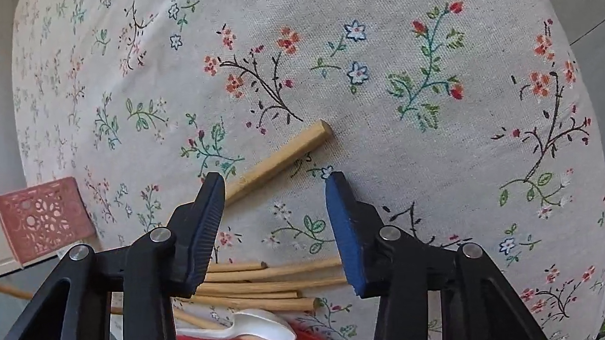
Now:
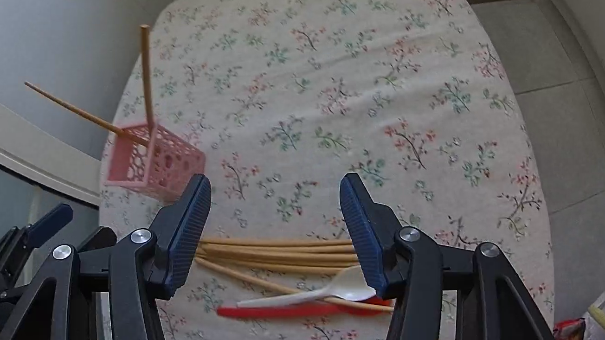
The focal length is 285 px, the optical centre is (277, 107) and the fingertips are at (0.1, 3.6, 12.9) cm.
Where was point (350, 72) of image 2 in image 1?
out of view
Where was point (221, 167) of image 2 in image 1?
[87, 188]
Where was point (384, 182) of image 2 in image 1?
[236, 166]
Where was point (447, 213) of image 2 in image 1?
[381, 202]
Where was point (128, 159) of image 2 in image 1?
[19, 226]
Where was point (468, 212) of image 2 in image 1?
[428, 190]
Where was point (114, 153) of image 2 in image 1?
[6, 228]
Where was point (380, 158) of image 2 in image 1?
[214, 123]
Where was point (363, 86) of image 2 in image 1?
out of view
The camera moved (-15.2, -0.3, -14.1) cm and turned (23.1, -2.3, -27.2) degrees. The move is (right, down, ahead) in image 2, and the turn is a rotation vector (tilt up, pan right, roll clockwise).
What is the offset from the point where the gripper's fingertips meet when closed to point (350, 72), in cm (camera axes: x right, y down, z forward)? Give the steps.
Same point in image 1: out of view, so can't triangulate
Estimated depth ≈ 35.0 cm
Right of the camera ≈ 9.2 cm
Down from the camera ≈ -4.4 cm
Offset = (right, down, depth) - fingertips = (9.2, -4.4, 35.0) - (0.1, 3.6, 12.9) = (9.1, -8.0, 22.1) cm
Between the fingers? no
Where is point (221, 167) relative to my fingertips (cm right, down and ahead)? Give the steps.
Same point in image 1: (87, 188)
Lens distortion: too large to triangulate
Estimated depth ≈ 35.4 cm
Right of the camera ≈ -7.1 cm
Down from the camera ≈ 7.7 cm
Offset = (right, down, depth) - fingertips = (-7.1, 7.7, 35.4) - (0.1, 3.6, 12.9) = (-7.2, 4.1, 22.5) cm
Between the fingers? no
